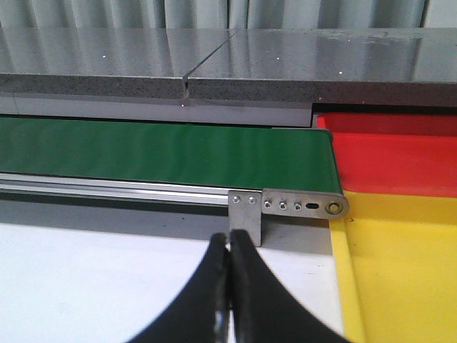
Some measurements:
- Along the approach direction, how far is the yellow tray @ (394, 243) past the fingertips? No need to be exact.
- 217 millimeters.
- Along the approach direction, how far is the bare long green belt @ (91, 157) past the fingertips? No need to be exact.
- 287 millimeters.
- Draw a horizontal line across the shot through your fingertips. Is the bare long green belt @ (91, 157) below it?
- No.
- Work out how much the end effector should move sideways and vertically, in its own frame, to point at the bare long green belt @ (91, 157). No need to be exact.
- Left by 162 millimeters, down by 67 millimeters.
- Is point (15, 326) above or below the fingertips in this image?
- Below.
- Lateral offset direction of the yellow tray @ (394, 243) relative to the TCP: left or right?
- Right.
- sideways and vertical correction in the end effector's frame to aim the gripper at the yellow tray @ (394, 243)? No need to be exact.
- Right by 169 millimeters, down by 135 millimeters.
